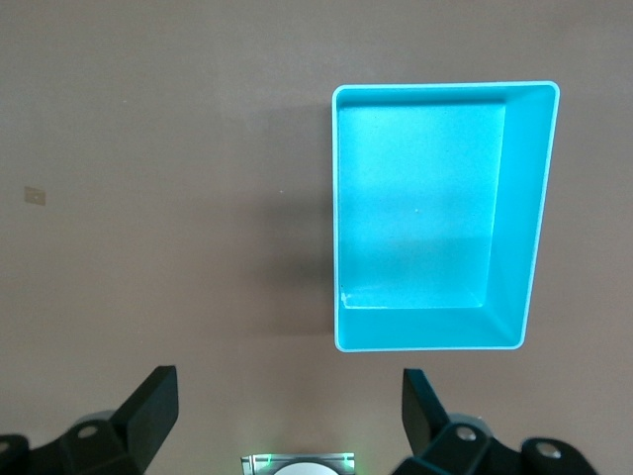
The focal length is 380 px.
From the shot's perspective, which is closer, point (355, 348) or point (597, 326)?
point (355, 348)

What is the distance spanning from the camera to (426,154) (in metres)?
0.518

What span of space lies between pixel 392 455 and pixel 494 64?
627 millimetres

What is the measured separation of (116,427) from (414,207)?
478 mm

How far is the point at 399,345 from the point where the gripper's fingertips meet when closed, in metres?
0.354

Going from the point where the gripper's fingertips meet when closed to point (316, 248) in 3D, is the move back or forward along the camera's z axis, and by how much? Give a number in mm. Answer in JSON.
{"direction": "forward", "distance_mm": 392}

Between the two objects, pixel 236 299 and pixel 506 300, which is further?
pixel 236 299

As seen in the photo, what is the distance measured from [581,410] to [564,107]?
48.5 cm

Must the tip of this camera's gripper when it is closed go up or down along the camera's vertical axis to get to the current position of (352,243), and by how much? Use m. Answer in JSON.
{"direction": "up", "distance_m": 0.053}

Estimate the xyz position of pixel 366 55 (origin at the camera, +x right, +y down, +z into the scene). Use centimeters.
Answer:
(6.0, -23.3, 48.5)

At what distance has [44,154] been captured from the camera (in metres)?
0.524

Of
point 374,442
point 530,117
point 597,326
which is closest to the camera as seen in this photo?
point 530,117

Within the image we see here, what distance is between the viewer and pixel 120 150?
52.2 centimetres

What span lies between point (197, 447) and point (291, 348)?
10.12 inches

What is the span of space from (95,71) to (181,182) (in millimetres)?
176

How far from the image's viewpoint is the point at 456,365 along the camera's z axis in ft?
1.981

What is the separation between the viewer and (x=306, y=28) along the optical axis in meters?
0.478

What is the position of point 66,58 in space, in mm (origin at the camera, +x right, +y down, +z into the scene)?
(-327, -233, 491)

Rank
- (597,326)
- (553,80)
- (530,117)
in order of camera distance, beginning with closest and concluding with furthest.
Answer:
(530,117)
(553,80)
(597,326)

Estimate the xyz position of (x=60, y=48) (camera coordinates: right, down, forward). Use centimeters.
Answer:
(-33.2, -24.5, 48.8)

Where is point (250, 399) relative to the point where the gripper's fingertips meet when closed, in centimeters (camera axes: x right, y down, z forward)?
(-10.1, 20.3, 46.2)

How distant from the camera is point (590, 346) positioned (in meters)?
0.592

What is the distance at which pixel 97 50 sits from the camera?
488 mm

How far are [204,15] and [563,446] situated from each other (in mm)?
545

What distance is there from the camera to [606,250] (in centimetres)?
55.0

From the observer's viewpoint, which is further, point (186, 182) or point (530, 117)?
point (186, 182)

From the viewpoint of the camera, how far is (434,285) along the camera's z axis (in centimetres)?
56.9
